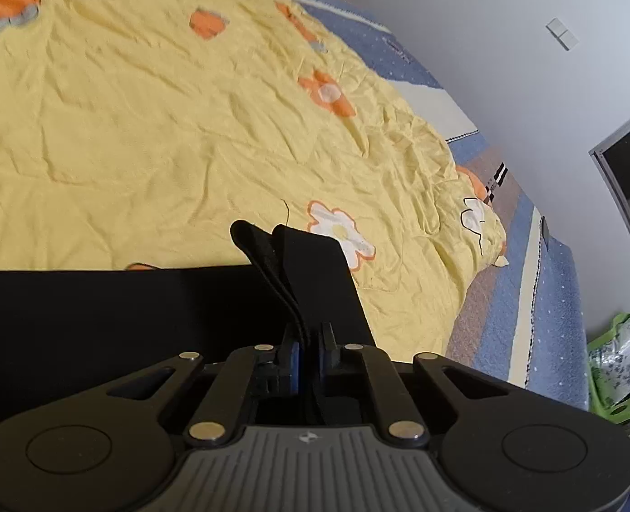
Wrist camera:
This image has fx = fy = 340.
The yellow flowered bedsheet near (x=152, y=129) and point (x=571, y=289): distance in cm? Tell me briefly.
About 116.2 cm apart.
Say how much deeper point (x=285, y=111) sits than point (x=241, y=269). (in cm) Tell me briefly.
Estimated 11.1 cm.
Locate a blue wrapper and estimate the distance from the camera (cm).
I don't see a blue wrapper.
